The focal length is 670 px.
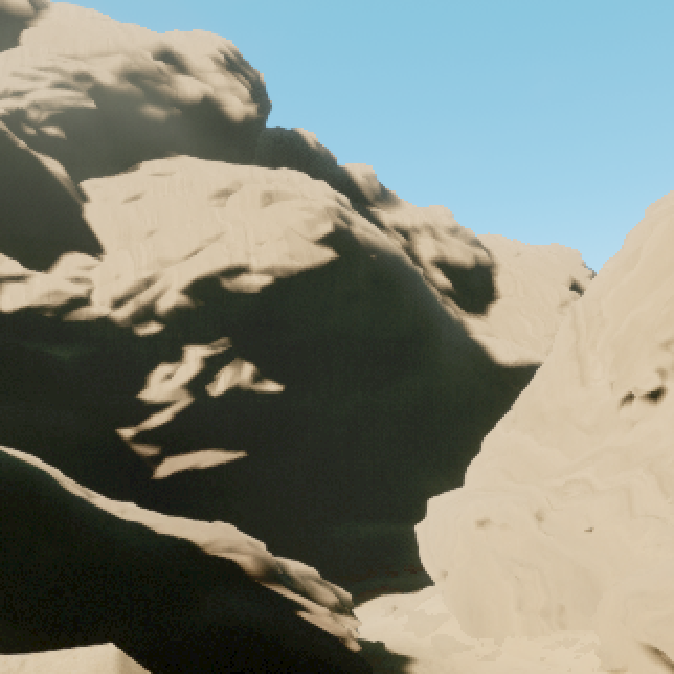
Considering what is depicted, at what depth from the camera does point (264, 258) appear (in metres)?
59.5

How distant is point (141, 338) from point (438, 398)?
3119 cm

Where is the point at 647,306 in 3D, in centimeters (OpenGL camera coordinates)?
(1476, 142, -2977)

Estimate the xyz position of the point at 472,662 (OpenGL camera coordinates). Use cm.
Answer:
(588, -1412, -2768)

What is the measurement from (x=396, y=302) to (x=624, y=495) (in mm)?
43868

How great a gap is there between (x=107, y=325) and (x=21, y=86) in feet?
90.8

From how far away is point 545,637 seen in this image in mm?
27251

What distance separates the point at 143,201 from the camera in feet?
217

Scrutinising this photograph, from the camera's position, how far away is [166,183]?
6740 cm

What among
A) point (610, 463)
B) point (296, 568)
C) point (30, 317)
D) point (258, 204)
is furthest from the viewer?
point (258, 204)

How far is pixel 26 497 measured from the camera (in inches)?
818

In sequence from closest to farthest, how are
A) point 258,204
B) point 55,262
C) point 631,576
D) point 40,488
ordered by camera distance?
point 40,488, point 631,576, point 55,262, point 258,204

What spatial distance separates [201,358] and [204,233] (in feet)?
37.7

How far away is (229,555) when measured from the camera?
2145 cm

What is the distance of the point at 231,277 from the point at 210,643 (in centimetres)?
4325

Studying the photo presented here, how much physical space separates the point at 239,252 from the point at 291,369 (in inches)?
426

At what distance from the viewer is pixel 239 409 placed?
5792 centimetres

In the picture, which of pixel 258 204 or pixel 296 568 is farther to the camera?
pixel 258 204

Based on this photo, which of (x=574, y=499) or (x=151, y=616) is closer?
(x=151, y=616)

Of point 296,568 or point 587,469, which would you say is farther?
point 587,469

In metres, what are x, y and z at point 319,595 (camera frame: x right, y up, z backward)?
(-0.55, -10.14, -26.17)

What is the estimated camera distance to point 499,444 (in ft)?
122

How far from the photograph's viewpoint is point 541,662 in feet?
84.0
